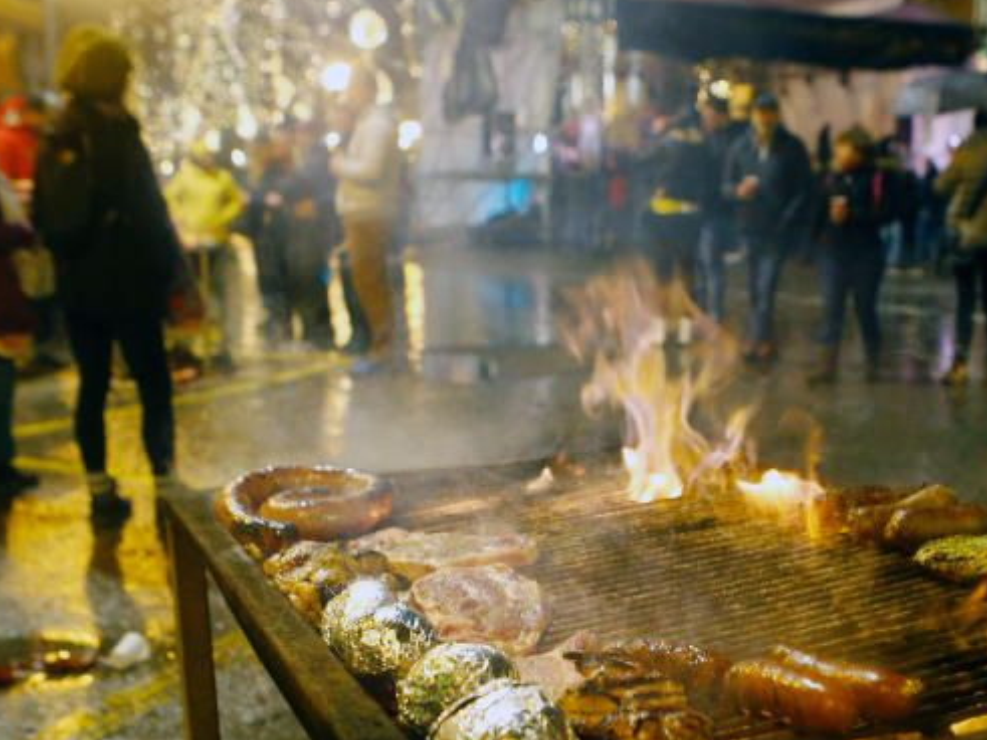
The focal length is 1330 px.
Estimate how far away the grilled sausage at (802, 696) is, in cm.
172.3
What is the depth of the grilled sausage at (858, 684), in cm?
169.5
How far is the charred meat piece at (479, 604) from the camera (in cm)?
210.7
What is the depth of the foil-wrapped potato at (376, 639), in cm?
190.3
